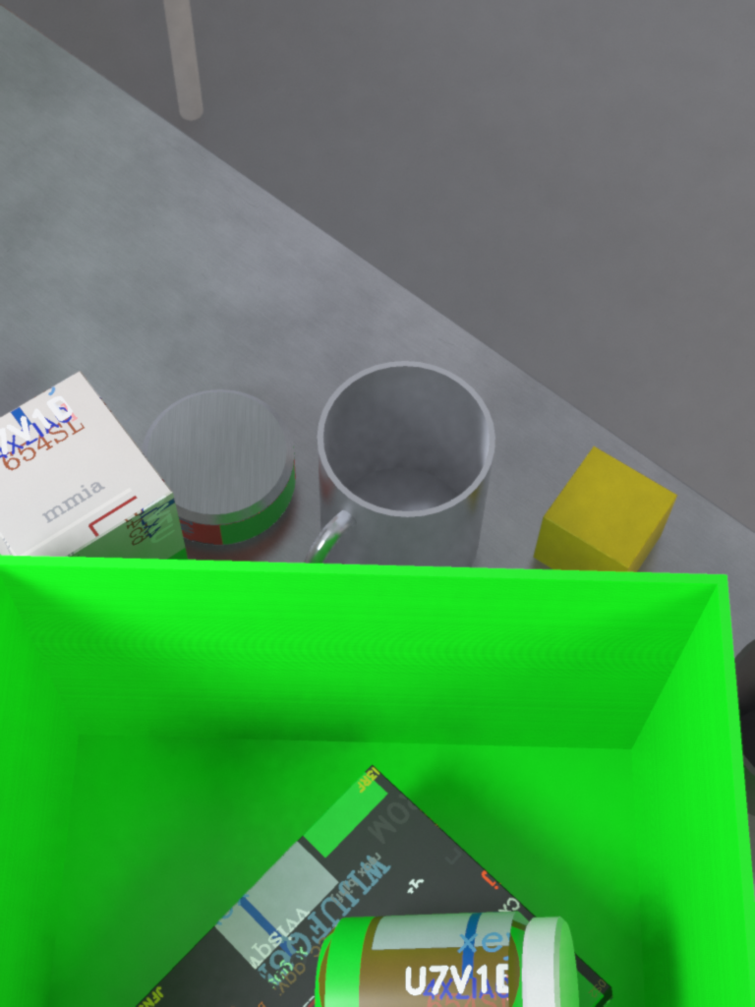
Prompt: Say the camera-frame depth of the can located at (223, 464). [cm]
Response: Approximately 86.4 centimetres.

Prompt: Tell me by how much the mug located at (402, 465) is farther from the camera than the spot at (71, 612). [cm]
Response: Approximately 22.1 centimetres.

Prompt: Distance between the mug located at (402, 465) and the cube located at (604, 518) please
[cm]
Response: Approximately 12.7 centimetres.

